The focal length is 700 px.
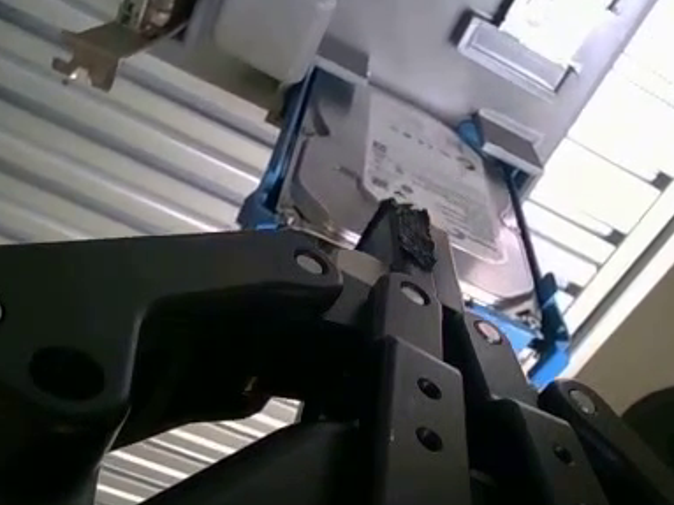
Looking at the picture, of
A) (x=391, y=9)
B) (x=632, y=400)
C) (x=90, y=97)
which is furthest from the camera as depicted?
(x=632, y=400)

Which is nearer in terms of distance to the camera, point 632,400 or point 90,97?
point 90,97

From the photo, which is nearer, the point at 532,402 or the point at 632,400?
the point at 532,402

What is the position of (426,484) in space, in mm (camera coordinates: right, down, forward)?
(10, 25, 73)

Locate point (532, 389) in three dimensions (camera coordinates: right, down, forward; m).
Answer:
(0.032, 0.023, 0.112)

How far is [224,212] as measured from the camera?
387 millimetres

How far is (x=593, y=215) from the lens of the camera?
375 mm

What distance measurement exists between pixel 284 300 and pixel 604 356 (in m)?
1.48

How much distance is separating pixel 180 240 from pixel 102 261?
0.045 feet

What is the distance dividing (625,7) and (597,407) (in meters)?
0.26

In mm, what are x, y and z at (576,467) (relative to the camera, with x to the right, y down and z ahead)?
(31, 28, 87)

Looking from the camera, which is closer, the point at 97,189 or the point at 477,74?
the point at 477,74

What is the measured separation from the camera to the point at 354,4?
1.050ft

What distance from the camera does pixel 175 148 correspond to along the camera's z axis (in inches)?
14.54

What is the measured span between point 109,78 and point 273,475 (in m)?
0.18

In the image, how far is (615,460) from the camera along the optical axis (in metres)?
0.10

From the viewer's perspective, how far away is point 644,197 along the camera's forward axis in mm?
368

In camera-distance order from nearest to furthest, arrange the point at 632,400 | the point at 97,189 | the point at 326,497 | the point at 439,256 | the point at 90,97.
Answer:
1. the point at 326,497
2. the point at 439,256
3. the point at 90,97
4. the point at 97,189
5. the point at 632,400

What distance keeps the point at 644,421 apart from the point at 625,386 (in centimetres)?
10.4

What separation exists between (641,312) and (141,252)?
4.735ft

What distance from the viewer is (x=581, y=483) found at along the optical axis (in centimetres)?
8.4

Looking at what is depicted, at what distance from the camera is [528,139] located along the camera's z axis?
0.35 m

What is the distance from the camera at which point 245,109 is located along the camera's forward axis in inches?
14.03
